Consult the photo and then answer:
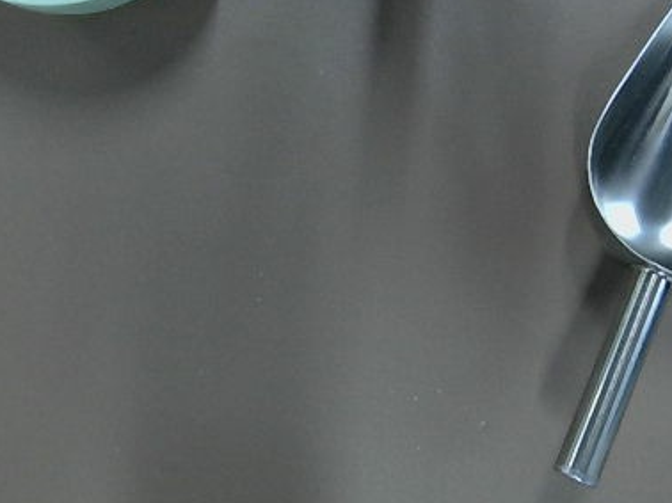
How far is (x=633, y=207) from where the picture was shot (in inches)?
14.10

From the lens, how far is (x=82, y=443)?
39.6cm

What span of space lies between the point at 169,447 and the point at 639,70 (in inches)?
10.93

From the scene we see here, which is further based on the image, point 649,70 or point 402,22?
point 402,22

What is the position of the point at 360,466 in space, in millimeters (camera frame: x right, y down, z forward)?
(11, 102, 387)

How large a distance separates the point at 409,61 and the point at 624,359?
0.175 meters

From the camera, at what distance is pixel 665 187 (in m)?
0.363

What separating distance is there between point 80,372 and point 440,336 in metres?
0.172

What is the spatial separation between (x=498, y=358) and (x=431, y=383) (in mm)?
34

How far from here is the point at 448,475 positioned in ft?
1.259

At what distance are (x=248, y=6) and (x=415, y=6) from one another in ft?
0.267

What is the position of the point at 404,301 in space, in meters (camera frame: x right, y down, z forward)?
(0.033, 0.024, 0.392)

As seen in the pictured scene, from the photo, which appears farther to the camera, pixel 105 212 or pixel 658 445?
pixel 105 212

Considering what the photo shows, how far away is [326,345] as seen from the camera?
392 millimetres

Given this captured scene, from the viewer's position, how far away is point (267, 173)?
0.401 metres

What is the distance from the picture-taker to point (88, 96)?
1.345 feet

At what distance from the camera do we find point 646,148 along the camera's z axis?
364 mm

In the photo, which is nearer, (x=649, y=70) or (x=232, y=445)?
(x=649, y=70)

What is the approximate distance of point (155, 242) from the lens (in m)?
0.402

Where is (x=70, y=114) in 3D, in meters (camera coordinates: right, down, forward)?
(-0.128, -0.066, 0.410)

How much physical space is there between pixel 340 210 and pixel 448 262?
0.058 m
